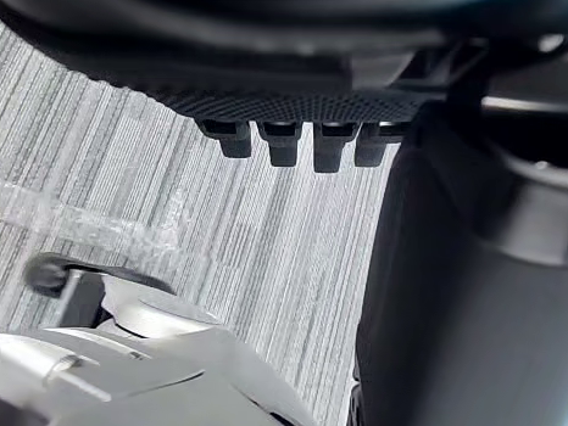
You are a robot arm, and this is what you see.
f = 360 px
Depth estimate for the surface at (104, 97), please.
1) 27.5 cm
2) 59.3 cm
2
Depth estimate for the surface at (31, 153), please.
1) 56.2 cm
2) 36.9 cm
1
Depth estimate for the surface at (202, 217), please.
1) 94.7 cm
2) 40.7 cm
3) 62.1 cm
3
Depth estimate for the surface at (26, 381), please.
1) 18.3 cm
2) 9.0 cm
2
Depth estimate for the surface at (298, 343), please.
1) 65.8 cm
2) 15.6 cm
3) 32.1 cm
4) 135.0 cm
1
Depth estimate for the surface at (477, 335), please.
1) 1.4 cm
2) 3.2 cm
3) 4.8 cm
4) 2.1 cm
3
